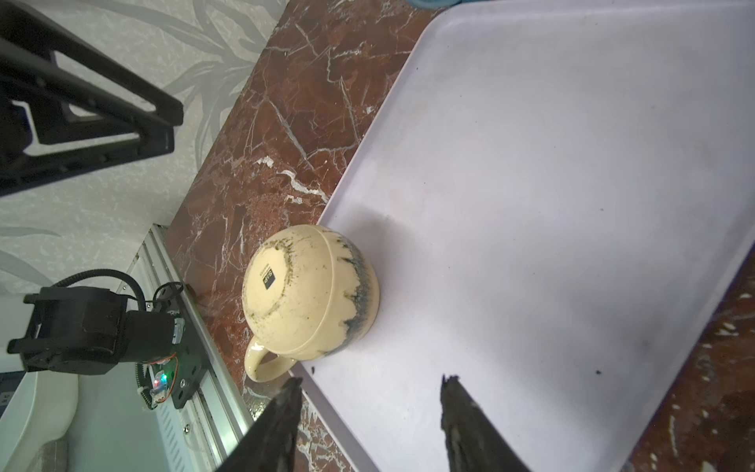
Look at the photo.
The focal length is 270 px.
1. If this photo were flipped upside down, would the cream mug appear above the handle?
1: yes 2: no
2
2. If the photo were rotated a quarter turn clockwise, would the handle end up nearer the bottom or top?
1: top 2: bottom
1
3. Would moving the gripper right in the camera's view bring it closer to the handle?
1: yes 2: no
2
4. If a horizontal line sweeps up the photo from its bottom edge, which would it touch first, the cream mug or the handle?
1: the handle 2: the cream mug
1
